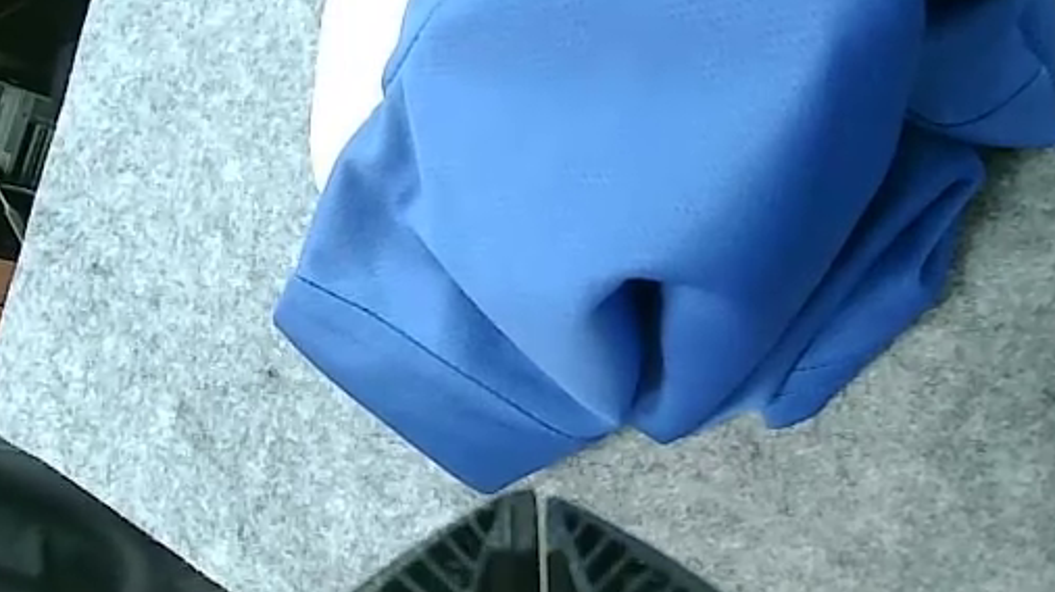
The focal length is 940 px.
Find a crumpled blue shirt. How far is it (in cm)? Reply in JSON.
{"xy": [699, 149], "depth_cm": 14.7}
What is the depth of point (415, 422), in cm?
23.3
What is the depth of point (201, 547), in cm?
33.6
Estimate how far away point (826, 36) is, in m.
0.133
